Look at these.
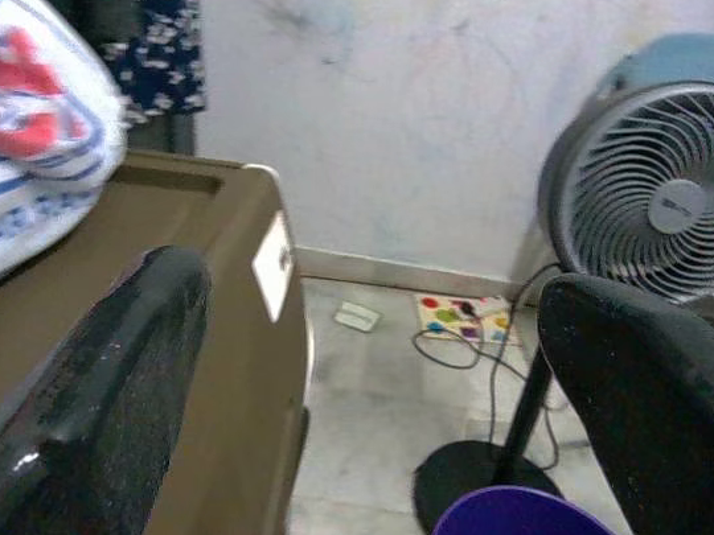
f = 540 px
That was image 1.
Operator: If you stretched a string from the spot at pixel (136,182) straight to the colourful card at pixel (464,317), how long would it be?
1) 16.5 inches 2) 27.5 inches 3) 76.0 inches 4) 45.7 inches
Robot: 4
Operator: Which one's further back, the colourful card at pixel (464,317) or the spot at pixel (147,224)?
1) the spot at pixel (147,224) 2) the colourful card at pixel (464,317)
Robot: 2
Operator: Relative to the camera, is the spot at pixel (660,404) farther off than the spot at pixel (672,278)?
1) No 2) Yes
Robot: 1
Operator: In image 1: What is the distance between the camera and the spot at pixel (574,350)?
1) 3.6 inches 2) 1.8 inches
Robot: 1
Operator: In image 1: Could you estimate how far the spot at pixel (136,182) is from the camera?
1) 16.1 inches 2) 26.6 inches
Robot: 1
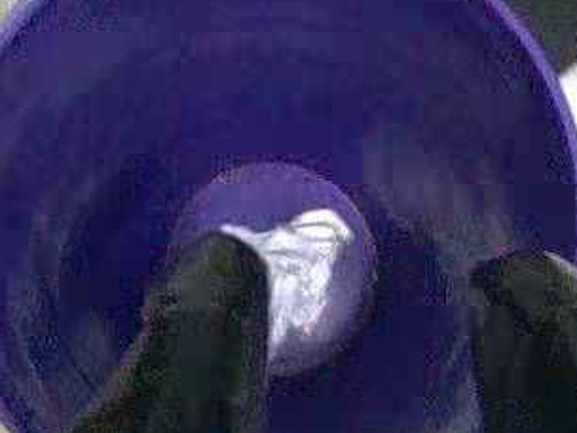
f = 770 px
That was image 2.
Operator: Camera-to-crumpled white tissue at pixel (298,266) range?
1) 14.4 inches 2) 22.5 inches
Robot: 2
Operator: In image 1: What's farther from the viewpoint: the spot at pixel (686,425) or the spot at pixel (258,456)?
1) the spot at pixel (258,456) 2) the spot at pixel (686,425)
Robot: 1
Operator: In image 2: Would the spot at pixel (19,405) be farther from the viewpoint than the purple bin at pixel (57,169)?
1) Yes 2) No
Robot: 2
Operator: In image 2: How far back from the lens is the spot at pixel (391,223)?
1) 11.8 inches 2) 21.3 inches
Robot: 2
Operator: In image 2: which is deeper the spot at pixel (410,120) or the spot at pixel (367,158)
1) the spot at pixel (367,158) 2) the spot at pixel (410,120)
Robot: 1
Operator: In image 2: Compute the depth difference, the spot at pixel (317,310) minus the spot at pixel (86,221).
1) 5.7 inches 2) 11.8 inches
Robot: 1
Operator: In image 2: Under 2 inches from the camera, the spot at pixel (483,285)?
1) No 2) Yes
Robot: 1
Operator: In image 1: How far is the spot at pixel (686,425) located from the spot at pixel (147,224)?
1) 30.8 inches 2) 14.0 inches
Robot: 2
